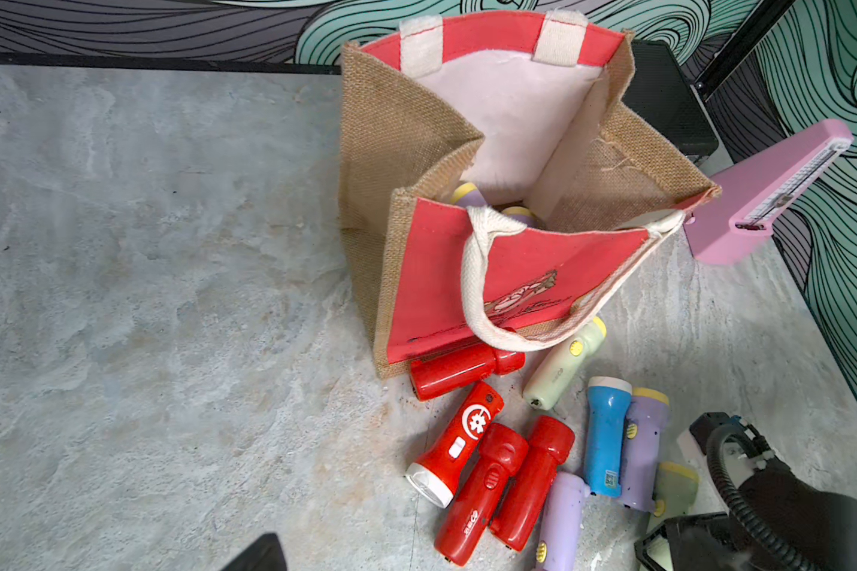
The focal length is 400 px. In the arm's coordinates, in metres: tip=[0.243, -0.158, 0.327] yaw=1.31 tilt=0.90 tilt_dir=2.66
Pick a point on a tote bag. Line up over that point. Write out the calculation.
Tote bag: at (504, 278)
Where the gripper would land: (390, 510)
Error right in the image ≈ 0.058 m
Error up in the image ≈ 0.147 m
Image right, in the arm's axes = (cos(yaw), sin(yaw)) = (cos(1.31), sin(1.31)) = (0.258, 0.966)
Image up, in the arm's axes = (-sin(yaw), cos(yaw)) = (-0.966, 0.258)
Move = error right * image right + error up * image up = 0.058 * (0.258, 0.966) + 0.147 * (-0.966, 0.258) = (-0.127, 0.094) m
New position = tip + move = (0.243, -0.158) + (-0.127, 0.094) = (0.116, -0.064) m
Length of the move = sqrt((-0.127)^2 + 0.094^2) = 0.158 m
Lined up already (within 0.02 m)? 0.158 >= 0.02, so no
